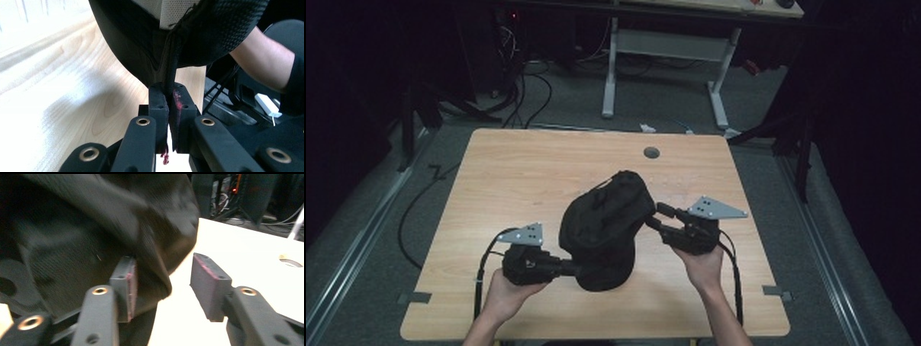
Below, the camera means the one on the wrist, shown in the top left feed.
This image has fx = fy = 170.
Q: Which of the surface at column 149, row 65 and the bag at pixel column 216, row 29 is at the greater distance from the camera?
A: The surface at column 149, row 65 is the more distant one.
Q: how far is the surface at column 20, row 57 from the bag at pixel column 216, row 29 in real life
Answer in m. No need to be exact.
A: 0.26 m or so.
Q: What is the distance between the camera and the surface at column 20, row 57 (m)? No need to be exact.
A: Close to 0.23 m.
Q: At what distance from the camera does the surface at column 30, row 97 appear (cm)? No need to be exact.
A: It's 20 cm away.
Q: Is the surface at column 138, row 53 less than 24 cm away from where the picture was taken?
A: Yes
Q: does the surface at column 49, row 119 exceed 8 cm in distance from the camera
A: Yes
